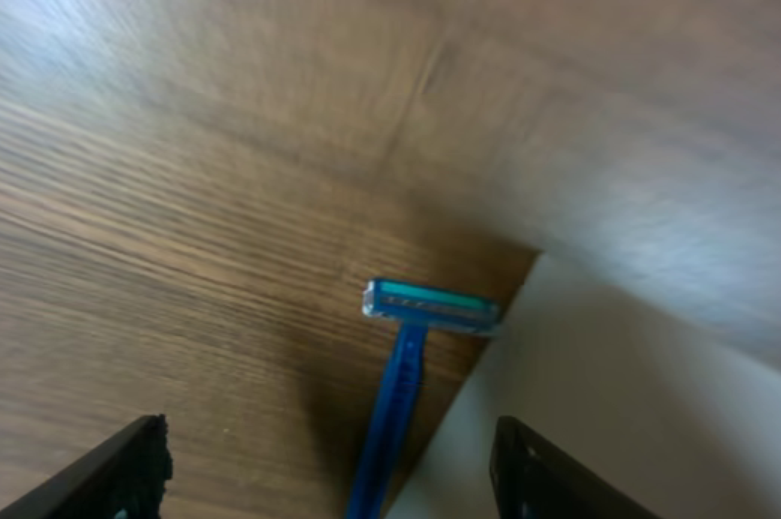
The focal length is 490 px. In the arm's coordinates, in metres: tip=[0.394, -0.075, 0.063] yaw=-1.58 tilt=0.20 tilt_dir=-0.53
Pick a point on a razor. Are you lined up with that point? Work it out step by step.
Razor: at (410, 357)
Going straight down, the gripper lands at: (308, 307)
Offset right in the image ~ 0.036 m
Offset up in the image ~ -0.020 m
Image right, in the arm's axes = (cos(yaw), sin(yaw)) = (cos(-1.58), sin(-1.58)) = (-0.009, -1.000)
Image up, in the arm's axes = (-sin(yaw), cos(yaw)) = (1.000, -0.009)
Move = offset right * image right + offset up * image up = 0.036 * (-0.009, -1.000) + (-0.020) * (1.000, -0.009) = (-0.020, -0.036) m
New position = tip + move = (0.394, -0.075) + (-0.020, -0.036) = (0.374, -0.111) m
Length of the move = sqrt((-0.020)**2 + (-0.036)**2) = 0.041 m
Lined up (within 0.02 m)? 0.041 >= 0.02, so no
